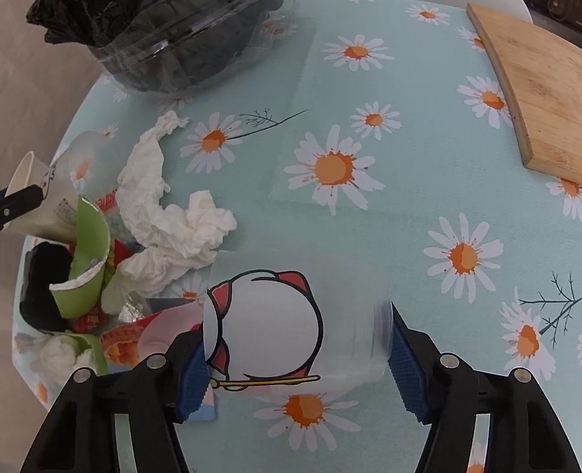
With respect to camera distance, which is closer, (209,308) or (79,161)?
(209,308)

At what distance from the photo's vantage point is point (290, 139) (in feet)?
0.645

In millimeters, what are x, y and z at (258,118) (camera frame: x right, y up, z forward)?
(-27, 97, 211)

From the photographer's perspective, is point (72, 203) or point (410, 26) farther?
point (410, 26)

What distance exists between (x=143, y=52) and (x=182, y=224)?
5.90 inches

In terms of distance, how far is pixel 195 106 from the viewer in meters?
0.236

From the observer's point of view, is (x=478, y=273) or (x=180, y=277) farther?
(x=180, y=277)

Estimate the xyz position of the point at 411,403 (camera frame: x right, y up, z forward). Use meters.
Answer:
(0.039, -0.055, 0.072)

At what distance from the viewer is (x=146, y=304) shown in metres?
0.152

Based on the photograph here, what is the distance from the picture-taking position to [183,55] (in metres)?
0.180

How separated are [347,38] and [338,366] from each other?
0.283m

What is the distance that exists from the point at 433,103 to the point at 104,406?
0.263 meters

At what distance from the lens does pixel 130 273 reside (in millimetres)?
171

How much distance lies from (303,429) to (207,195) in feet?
0.538

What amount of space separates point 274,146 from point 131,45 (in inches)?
5.91

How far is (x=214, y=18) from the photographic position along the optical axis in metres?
0.161

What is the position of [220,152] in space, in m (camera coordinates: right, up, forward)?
(-0.057, 0.067, 0.209)

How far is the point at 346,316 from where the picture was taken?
9.6 centimetres

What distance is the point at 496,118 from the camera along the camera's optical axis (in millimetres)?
163

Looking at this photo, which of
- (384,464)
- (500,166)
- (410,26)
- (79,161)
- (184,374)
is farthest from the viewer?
(79,161)

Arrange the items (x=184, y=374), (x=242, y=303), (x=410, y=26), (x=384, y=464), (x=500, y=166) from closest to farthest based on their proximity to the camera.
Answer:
1. (x=184, y=374)
2. (x=242, y=303)
3. (x=384, y=464)
4. (x=500, y=166)
5. (x=410, y=26)

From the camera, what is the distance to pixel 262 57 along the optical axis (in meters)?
0.237

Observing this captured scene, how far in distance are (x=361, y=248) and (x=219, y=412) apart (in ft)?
0.467
